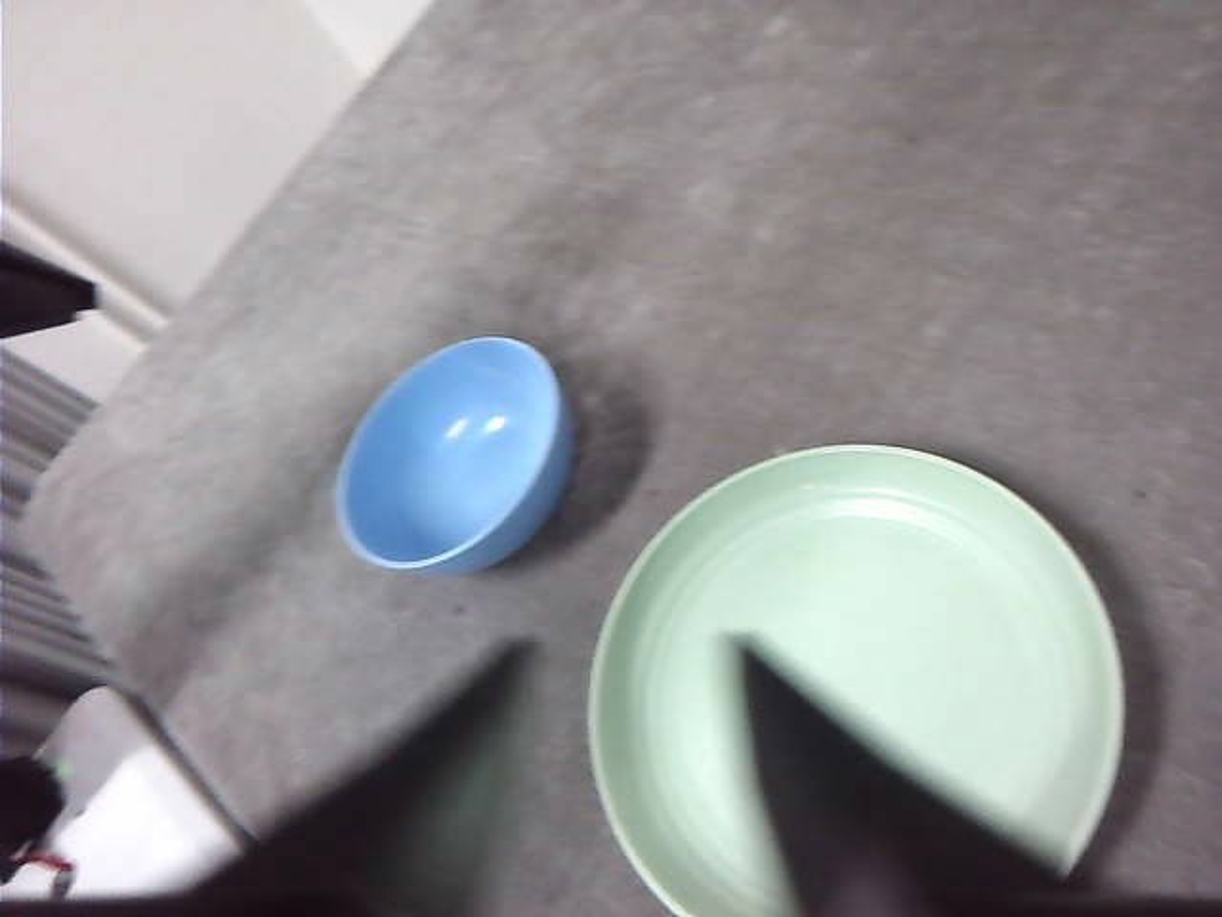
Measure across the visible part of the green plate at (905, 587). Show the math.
True size ≈ 19.8 cm
Edge pixels: (591, 713), (1112, 633)
Size in pixels = √((1112 − 591)² + (713 − 633)²) = 527 px
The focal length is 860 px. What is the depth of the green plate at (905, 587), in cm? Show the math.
Distance = focal length × true size ÷ size in pixels = 860 × 19.8 ÷ 527 = 32.3 cm
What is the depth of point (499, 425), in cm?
49.9
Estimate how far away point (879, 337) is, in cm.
41.8
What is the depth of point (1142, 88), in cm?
41.6
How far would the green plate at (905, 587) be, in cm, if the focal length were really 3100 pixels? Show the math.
Distance = focal length × true size ÷ size in pixels = 3100 × 19.8 ÷ 527 = 116.5 cm
